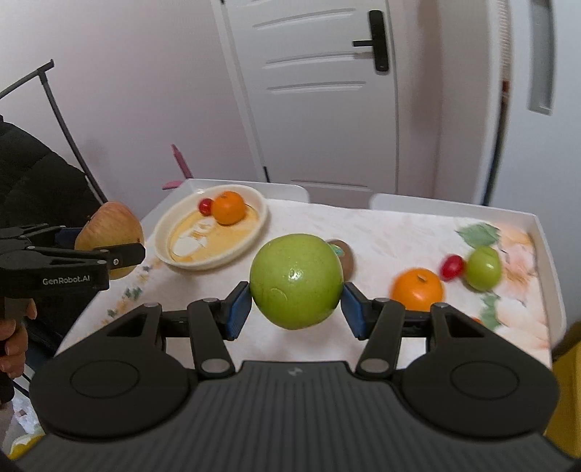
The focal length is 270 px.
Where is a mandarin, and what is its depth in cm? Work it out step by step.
Position in the image: (228, 208)
Edge pixels: (214, 218), (243, 199)
Apparent span = √((243 − 214)² + (218 − 199)²) = 35 px
Actual span ≈ 5.8 cm
Depth = focal length × actual span ÷ apparent span = 270 × 5.8 ÷ 35 = 44.7 cm
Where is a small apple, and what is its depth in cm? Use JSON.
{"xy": [482, 268], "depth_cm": 25.0}
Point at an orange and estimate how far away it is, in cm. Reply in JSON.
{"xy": [417, 289], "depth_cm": 24.6}
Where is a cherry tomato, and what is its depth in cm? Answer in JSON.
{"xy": [206, 205], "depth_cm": 46.7}
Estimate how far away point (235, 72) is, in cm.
122.0
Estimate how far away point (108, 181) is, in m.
0.764
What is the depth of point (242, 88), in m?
1.279
